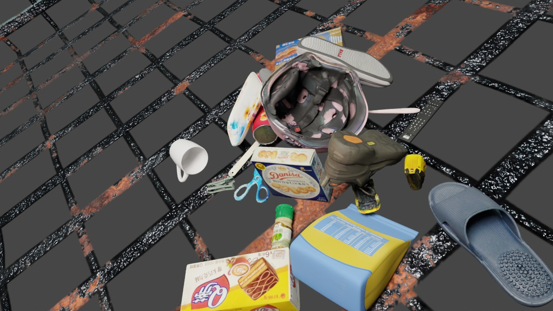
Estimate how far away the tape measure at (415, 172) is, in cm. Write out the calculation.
Edge pixels: (415, 154), (415, 190)
True span across the view ≈ 7.4 cm
Span in pixels = 190 − 154 = 36 px
Focal length ≈ 400 px
Depth = focal length × true span / span in pixels = 400 × 7.4 / 36 = 82.2 cm
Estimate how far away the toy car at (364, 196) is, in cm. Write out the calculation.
Edge pixels: (367, 180), (377, 210)
True span across the view ≈ 6.6 cm
Span in pixels = √((377 − 367)² + (210 − 180)²) = 32 px
Depth = focal length × true span / span in pixels = 400 × 6.6 / 32 = 82.5 cm
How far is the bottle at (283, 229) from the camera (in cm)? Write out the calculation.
Edge pixels: (285, 204), (280, 248)
True span across the view ≈ 9.6 cm
Span in pixels = √((285 − 280)² + (248 − 204)²) = 44 px
Depth = focal length × true span / span in pixels = 400 × 9.6 / 44 = 87.3 cm
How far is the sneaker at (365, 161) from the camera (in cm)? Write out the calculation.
Edge pixels: (327, 154), (406, 154)
True span across the view ≈ 16.3 cm
Span in pixels = 406 − 327 = 79 px
Depth = focal length × true span / span in pixels = 400 × 16.3 / 79 = 82.5 cm
